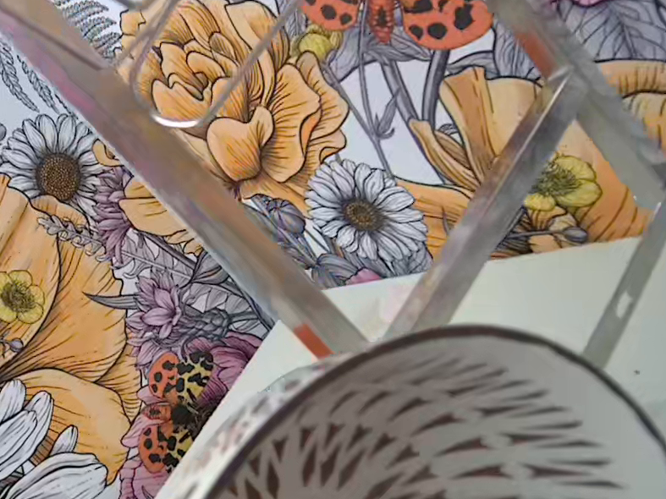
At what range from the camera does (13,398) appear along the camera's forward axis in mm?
549

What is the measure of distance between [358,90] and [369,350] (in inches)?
15.93

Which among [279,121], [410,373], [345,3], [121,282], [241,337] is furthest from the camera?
[241,337]

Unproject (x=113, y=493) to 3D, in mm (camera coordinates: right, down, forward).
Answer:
(-246, 267, 603)

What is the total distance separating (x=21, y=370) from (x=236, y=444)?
581mm

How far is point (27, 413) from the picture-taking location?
0.556m

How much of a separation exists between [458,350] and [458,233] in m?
0.127

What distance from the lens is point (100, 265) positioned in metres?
0.633

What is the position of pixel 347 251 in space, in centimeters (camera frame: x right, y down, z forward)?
(1.0, 0.5, 65.5)

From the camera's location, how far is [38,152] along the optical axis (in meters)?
0.606

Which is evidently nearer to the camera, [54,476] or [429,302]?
[429,302]

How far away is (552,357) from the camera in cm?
12.4

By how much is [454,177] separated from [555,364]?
1.291 ft

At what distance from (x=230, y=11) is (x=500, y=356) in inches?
17.17

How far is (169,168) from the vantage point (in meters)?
0.170

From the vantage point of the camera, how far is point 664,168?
0.309 meters

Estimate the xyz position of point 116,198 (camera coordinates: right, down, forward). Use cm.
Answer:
(-25.6, -6.0, 65.7)

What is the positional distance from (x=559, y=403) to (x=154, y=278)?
59.7 centimetres

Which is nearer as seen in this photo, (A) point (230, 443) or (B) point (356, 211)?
(A) point (230, 443)

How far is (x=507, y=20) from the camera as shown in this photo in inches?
11.06

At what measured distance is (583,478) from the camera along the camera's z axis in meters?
0.142

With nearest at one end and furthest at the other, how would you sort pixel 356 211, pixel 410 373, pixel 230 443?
pixel 230 443, pixel 410 373, pixel 356 211

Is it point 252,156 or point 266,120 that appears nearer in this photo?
point 266,120
